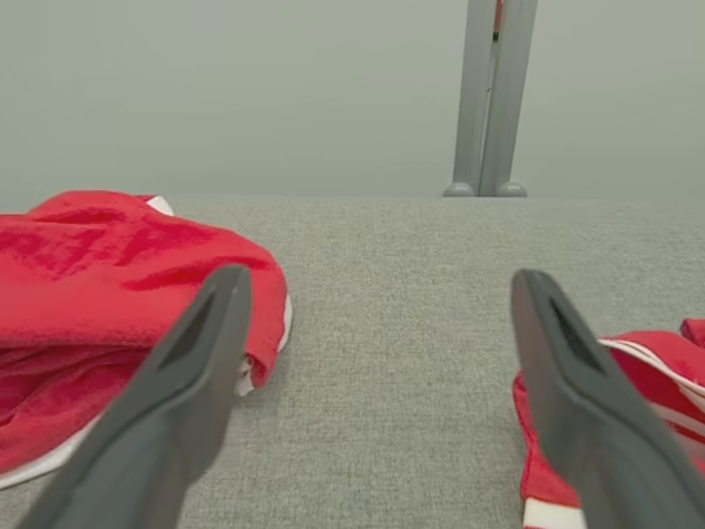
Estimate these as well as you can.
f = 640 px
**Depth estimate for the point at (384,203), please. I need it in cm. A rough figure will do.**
44 cm.

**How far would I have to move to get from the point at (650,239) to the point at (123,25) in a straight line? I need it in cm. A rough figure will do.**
57 cm.

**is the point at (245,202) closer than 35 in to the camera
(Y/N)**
Y.

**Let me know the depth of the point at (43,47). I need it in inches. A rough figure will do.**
27 in.

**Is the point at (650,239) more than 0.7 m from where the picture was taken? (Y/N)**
N.

